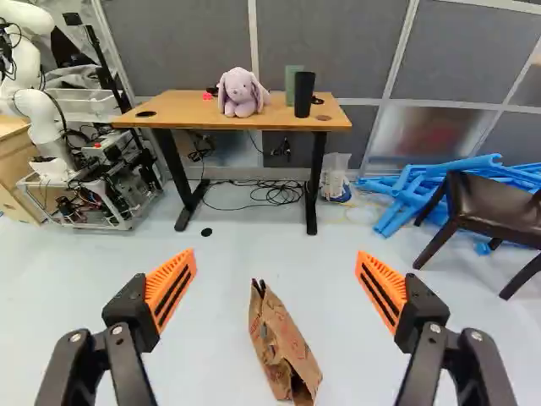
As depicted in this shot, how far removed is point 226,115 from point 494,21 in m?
1.543

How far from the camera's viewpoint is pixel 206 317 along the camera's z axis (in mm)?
935

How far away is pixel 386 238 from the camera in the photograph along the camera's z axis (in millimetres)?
1293

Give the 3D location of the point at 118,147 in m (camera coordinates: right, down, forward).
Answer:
(-0.933, -0.376, 1.188)

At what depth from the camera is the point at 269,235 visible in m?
1.303

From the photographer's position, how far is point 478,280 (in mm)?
1085

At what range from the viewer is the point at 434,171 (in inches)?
53.03

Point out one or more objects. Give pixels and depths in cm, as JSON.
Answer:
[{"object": "floor", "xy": [75, 279], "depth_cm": 105.4}, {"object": "bag", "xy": [283, 338], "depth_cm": 63.4}]

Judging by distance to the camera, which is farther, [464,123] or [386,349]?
[464,123]

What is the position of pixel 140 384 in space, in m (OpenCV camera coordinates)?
(-0.056, 0.071, 0.081)

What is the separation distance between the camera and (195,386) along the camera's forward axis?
75.6 centimetres

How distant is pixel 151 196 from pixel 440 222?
6.679 feet

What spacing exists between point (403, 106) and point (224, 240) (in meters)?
1.479

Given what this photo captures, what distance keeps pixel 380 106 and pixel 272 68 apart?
0.755 meters

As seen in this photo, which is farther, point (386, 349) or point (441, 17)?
point (441, 17)

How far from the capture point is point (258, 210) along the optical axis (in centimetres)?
148.1

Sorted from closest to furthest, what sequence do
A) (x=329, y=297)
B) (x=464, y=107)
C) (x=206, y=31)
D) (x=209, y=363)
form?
(x=209, y=363) → (x=329, y=297) → (x=206, y=31) → (x=464, y=107)

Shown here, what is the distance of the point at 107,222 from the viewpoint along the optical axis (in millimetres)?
1280
